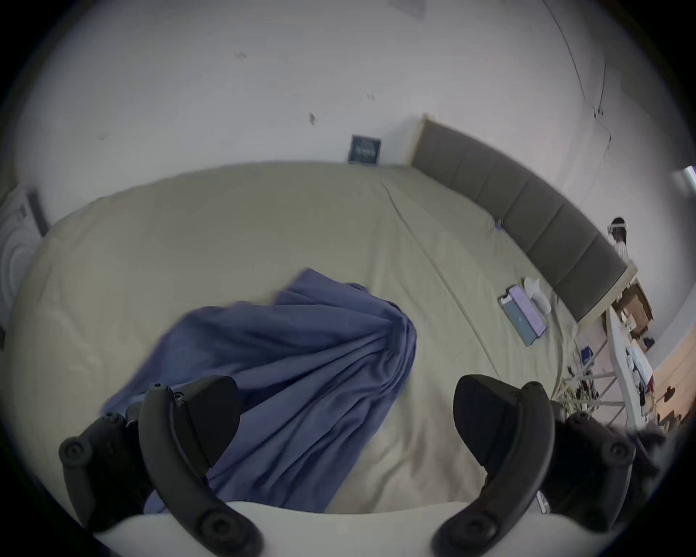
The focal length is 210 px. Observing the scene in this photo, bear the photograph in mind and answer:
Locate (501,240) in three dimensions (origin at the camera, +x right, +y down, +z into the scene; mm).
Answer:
(613, -157, 672)

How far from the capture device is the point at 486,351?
1.123ft

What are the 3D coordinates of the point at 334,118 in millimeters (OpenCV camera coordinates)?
(-65, -751, 769)

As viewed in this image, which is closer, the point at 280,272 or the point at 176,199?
the point at 280,272

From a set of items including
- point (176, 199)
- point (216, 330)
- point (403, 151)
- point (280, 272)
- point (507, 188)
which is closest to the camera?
point (216, 330)

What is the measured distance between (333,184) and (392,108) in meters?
0.632

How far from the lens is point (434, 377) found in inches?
11.23

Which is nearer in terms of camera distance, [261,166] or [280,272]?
[280,272]

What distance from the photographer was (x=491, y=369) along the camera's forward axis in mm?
313

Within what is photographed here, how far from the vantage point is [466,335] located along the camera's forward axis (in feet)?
1.172

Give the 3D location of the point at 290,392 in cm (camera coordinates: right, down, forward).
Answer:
(-7.0, 13.7, 22.0)

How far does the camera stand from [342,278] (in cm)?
38.0

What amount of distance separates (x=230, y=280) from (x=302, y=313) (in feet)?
0.479

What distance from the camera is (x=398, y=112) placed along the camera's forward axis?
84.1 cm

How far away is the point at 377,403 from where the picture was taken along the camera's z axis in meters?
0.241

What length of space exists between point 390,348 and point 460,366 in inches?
5.68

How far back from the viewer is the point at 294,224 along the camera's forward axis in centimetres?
46.3

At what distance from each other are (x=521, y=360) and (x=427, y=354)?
27.7 centimetres

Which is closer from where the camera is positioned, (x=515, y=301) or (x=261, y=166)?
(x=515, y=301)

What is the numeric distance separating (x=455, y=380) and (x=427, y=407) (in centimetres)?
7.6

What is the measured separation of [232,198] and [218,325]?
0.405 meters

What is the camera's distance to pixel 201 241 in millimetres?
357

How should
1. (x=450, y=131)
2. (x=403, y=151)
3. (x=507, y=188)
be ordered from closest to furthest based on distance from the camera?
(x=507, y=188)
(x=450, y=131)
(x=403, y=151)
